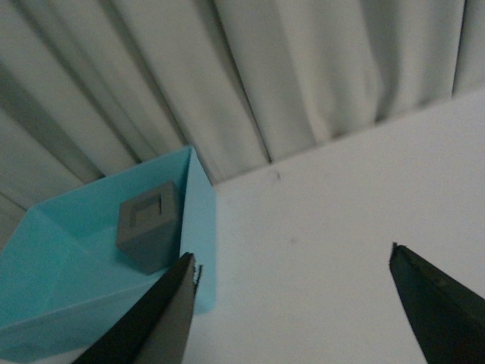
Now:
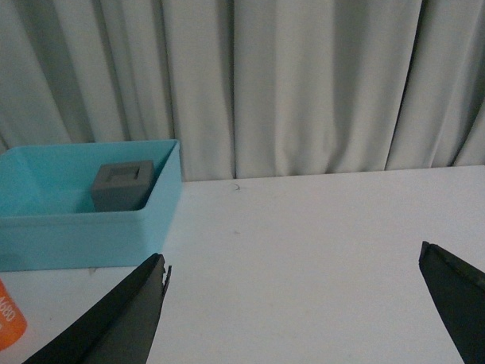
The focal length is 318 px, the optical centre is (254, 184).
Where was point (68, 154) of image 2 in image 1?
[85, 197]
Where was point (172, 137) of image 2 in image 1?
[184, 141]
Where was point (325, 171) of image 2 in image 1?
[375, 118]
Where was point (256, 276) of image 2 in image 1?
[333, 298]
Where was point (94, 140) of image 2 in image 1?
[102, 172]
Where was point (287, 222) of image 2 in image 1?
[349, 208]
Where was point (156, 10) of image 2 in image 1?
[104, 1]
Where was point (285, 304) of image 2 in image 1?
[382, 334]
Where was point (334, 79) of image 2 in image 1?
[361, 2]
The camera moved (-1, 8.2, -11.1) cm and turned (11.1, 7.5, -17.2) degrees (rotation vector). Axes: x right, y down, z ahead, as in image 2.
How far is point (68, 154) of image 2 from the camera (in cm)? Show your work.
In image 1: (85, 197)
Lens distortion: small
With the camera's turn undone = (85, 197) rotated by (-11.1, -7.5, 17.2) degrees = (20, 200)
Disparity in x = 20 − 68 = -48 px
Pixels from centre = 20 − 254 = -234 px
Depth = (focal length × move right − pixels from centre × move ahead) ÷ disparity = (318 × (-1) − (-234) × (-11.1)) ÷ (-48) = (-318 − 2597.4) ÷ (-48) = -2915.4 ÷ (-48) = 60.7 cm
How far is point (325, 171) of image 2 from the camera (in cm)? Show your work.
In image 1: (375, 118)
Lens distortion: small
With the camera's turn undone = (375, 118) rotated by (-11.1, -7.5, 17.2) degrees = (333, 212)
Disparity in y = 212 − 171 = 41 px
Pixels from centre = 212 − 184 = 28 px
Depth = (focal length × move down − pixels from centre × move ahead) ÷ disparity = (318 × 8.2 − 28 × (-11.1)) ÷ 41 = (2607.6 − (-310.8)) ÷ 41 = 2918.4 ÷ 41 = 71.2 cm
